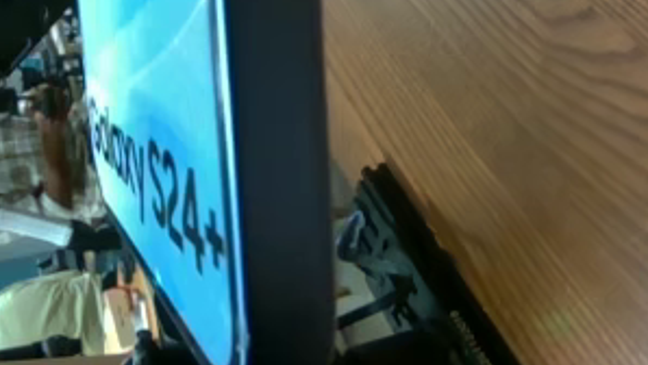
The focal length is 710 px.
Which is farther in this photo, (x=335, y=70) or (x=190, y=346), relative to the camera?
(x=335, y=70)

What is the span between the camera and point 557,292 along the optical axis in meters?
0.40

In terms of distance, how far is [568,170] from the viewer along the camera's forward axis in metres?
0.38

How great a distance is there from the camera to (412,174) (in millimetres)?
510

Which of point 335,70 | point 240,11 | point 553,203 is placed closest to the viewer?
point 240,11

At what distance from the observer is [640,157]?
338mm

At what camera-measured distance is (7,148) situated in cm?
186.4

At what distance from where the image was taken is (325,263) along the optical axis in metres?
0.06

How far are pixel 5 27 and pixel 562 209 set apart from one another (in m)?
0.29

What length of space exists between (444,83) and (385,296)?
0.14 meters

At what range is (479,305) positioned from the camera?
1.528ft

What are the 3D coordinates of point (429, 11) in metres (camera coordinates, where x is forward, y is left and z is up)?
(0.455, -0.065, 0.109)

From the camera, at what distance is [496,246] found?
0.44 meters

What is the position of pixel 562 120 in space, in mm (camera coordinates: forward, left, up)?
(373, -117, 32)

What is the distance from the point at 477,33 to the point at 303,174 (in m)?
0.38

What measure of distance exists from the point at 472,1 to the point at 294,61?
1.251 feet

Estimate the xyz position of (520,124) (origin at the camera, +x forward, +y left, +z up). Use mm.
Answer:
(401, -104, 32)

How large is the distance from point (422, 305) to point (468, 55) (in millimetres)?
162

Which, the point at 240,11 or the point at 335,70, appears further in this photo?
the point at 335,70

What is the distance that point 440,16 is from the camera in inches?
17.50

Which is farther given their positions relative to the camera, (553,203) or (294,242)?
(553,203)

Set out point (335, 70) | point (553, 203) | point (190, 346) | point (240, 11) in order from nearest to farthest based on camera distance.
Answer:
point (240, 11) < point (190, 346) < point (553, 203) < point (335, 70)

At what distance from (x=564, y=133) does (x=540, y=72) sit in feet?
0.11
